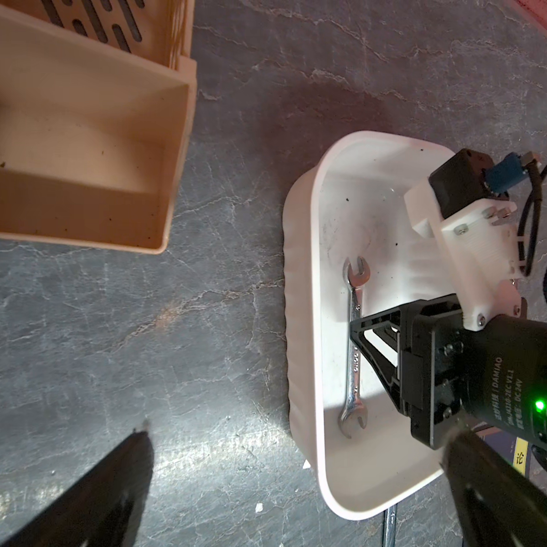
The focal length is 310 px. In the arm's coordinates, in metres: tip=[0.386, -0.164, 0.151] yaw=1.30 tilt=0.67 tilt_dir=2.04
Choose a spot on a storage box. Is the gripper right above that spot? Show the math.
Storage box: pixel (28, 130)
Going straight down, the gripper lands at: (200, 342)
Gap right in the picture ~ -0.088 m
Gap up in the picture ~ 0.118 m
Picture right, in the arm's axes = (cos(yaw), sin(yaw)) = (cos(1.30), sin(1.30)) = (0.267, 0.964)
Picture up, in the arm's axes = (-sin(yaw), cos(yaw)) = (-0.964, 0.267)
Move = gap right * picture right + gap up * picture up = -0.088 * (0.267, 0.964) + 0.118 * (-0.964, 0.267) = (-0.137, -0.053) m
Goal = tip + move = (0.386, -0.164) + (-0.137, -0.053) = (0.249, -0.217) m
Length of the move = sqrt((-0.137)**2 + (-0.053)**2) = 0.147 m
Lined up (within 0.02 m)? 0.147 >= 0.02, so no
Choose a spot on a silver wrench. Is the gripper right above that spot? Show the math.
Silver wrench: pixel (353, 413)
Going straight down, the gripper lands at: (200, 342)
Gap right in the picture ~ 0.134 m
Gap up in the picture ~ -0.078 m
Picture right, in the arm's axes = (cos(yaw), sin(yaw)) = (cos(1.30), sin(1.30)) = (0.267, 0.964)
Picture up, in the arm's axes = (-sin(yaw), cos(yaw)) = (-0.964, 0.267)
Move = gap right * picture right + gap up * picture up = 0.134 * (0.267, 0.964) + (-0.078) * (-0.964, 0.267) = (0.111, 0.108) m
Goal = tip + move = (0.386, -0.164) + (0.111, 0.108) = (0.497, -0.056) m
Length of the move = sqrt(0.111**2 + 0.108**2) = 0.155 m
Lined up (within 0.02 m)? 0.155 >= 0.02, so no
